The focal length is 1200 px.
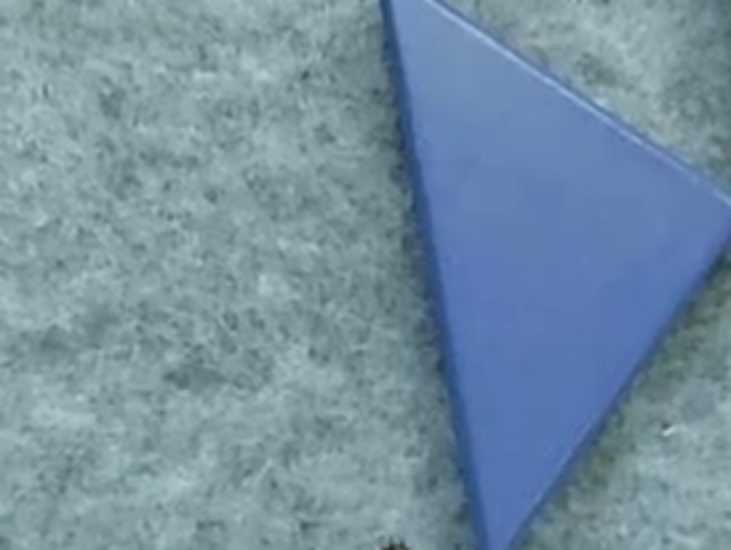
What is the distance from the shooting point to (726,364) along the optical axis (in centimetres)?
13.2

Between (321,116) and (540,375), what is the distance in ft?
0.130

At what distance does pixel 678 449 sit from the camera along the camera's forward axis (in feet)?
0.429

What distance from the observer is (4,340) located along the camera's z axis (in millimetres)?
138

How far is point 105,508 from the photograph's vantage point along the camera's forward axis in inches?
5.26

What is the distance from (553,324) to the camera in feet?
0.411

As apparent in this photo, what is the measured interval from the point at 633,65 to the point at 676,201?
20 millimetres

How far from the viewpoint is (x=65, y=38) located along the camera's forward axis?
144 mm

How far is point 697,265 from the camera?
4.93 inches

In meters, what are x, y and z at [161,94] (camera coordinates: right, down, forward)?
(-0.023, -0.020, 0.142)

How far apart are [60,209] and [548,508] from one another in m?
0.065

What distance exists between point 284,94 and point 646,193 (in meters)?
0.043

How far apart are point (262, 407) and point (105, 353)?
0.019 m

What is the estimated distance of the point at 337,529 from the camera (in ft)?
0.432

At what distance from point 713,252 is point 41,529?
79 millimetres

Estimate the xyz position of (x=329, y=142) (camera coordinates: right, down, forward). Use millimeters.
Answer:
(-4, -15, 140)

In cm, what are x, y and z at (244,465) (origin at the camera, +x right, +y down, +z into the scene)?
(-1.4, 2.1, 13.4)

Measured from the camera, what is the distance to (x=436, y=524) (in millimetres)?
131
